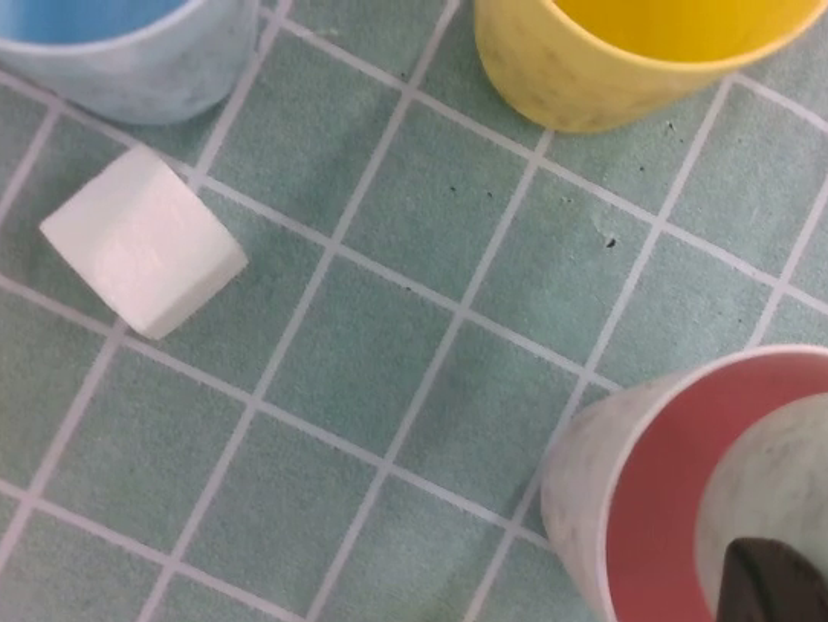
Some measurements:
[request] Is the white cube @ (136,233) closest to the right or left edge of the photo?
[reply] left
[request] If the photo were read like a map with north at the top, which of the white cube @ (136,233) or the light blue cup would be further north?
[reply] the light blue cup
